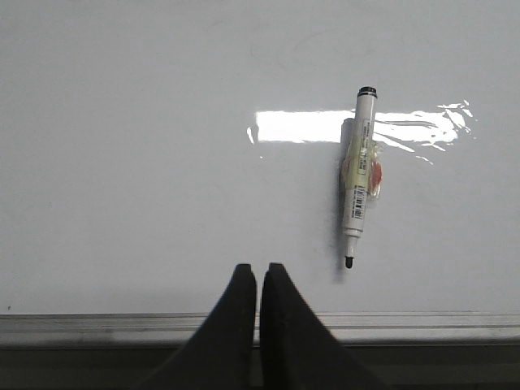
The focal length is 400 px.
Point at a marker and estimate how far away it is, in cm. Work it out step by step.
Pixel: (358, 158)
Opposite edges: (349, 267), (365, 87)
Span in the image = sqrt((365 - 349)^2 + (267 - 87)^2) = 181 px
Actual span: about 13.2 cm
Distance from the camera = focal length * actual span / span in the image = 400 * 13.2 / 181 = 29.2 cm
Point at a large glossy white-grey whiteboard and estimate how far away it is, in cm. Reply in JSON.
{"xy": [140, 186], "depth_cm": 29.4}
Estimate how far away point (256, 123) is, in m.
0.314
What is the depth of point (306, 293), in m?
0.283
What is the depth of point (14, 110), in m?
0.303
